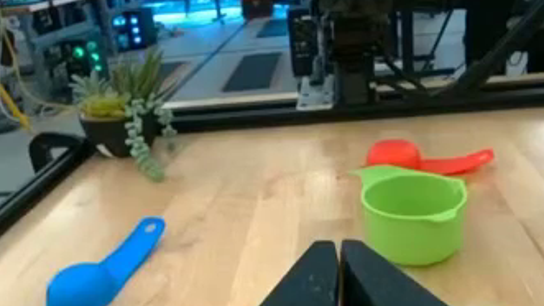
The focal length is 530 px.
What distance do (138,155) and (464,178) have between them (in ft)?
1.236

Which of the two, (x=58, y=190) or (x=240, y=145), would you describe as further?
(x=240, y=145)

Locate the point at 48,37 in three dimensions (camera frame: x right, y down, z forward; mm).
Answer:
(-1988, -1028, 4841)

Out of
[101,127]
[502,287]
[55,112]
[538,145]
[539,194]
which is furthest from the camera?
[55,112]

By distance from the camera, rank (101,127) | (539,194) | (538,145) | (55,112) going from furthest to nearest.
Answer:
(55,112), (101,127), (538,145), (539,194)

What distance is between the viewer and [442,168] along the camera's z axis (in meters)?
0.549

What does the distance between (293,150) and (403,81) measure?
0.216m

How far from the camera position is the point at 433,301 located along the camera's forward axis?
0.075 meters

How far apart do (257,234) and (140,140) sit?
0.261m

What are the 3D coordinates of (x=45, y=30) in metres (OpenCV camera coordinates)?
(-2.074, -1.117, 4.980)

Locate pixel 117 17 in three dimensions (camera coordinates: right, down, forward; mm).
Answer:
(-1482, -1299, 5227)

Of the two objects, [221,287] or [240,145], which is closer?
[221,287]

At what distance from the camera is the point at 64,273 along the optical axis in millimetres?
405

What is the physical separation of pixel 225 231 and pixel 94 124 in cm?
28.8

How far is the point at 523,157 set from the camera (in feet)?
1.844

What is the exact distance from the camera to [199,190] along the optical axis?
1.915 ft

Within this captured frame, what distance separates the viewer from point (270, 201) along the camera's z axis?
53.6 cm

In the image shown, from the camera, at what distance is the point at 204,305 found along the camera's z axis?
386 mm

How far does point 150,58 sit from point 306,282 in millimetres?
694

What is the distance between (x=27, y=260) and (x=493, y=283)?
394 mm

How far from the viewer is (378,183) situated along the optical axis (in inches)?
16.84

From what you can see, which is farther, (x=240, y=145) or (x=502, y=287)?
(x=240, y=145)

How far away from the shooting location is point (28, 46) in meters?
4.743
